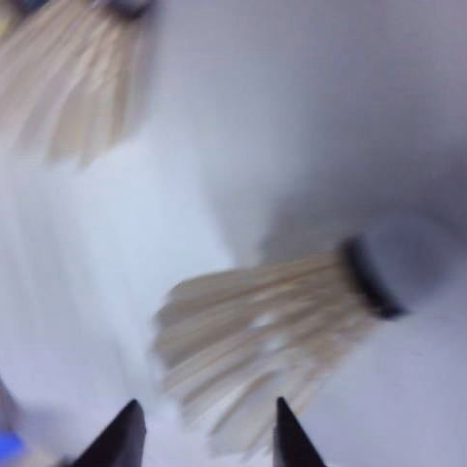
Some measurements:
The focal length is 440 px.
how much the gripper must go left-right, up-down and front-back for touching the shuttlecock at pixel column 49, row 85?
left 7.3cm / up 4.0cm / forward 11.4cm
